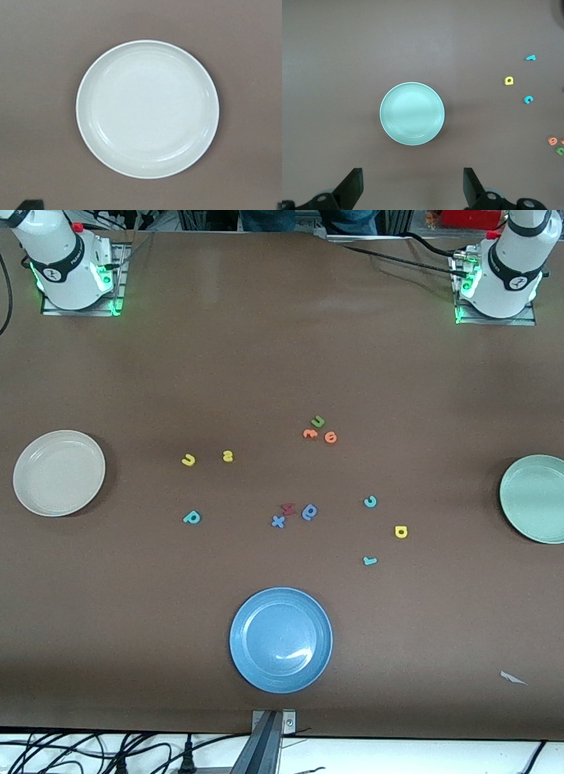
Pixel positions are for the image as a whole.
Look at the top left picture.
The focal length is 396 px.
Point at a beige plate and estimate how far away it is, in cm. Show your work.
Position in the image: (147, 109)
Opposite edges: (75, 109), (219, 109)
Size in pixels = 219 − 75 = 144 px
Physical size ≈ 20.0 cm
Distance = focal length × physical size / size in pixels = 396 × 20.0 / 144 = 55.0 cm
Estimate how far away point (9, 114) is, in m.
0.57
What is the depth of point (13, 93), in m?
0.57
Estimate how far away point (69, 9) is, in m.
0.55
